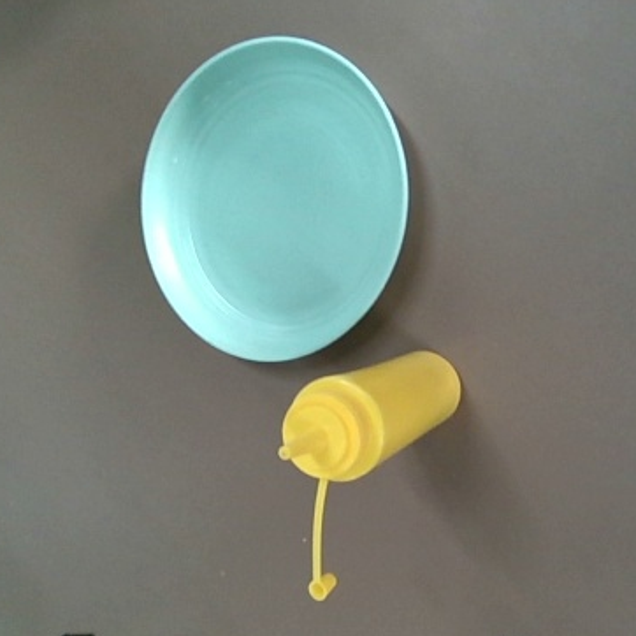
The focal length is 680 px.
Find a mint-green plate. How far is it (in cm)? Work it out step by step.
Position in the image: (274, 197)
Endpoints: (274, 37), (274, 361)
Apparent size = 361 - 37 = 324 px
Real size ~ 19.8 cm
Depth = focal length * real size / apparent size = 680 * 19.8 / 324 = 41.6 cm
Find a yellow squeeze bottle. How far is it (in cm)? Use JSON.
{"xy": [352, 420], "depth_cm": 28.9}
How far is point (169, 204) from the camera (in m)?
0.474
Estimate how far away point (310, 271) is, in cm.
44.6
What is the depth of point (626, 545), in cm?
38.9
